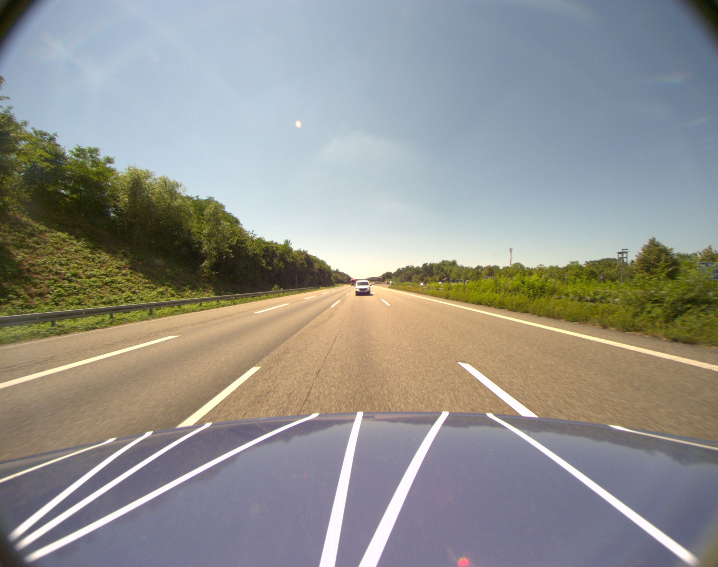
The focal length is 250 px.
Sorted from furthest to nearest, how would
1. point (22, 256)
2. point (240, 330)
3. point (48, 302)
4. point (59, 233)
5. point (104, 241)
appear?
point (104, 241), point (59, 233), point (22, 256), point (48, 302), point (240, 330)

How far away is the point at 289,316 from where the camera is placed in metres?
12.6

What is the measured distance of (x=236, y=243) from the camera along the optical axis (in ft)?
96.3

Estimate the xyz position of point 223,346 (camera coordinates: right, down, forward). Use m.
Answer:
(-3.74, 1.65, 6.91)

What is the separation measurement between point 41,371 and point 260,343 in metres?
4.21

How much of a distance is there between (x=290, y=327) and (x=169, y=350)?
3.80 m

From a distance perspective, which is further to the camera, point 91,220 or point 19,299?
point 91,220

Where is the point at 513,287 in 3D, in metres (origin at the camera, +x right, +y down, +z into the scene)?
(8.29, 0.04, 13.67)

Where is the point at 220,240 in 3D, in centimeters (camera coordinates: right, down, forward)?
(-1481, -490, 2675)

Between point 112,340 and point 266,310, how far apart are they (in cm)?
813

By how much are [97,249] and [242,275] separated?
13.8 m

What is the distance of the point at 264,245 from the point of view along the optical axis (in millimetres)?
39642

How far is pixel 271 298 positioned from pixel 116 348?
20.7 meters

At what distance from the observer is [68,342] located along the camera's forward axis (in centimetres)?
782

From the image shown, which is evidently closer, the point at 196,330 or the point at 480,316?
the point at 196,330

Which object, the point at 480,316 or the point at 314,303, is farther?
the point at 314,303

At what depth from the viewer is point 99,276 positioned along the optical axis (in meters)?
15.5

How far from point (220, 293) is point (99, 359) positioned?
2056cm

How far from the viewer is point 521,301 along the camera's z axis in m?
11.7

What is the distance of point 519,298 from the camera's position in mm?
12752

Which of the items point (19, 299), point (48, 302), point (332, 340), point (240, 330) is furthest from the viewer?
point (48, 302)

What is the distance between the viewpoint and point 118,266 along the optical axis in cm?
1782

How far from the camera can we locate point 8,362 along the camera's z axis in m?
5.81
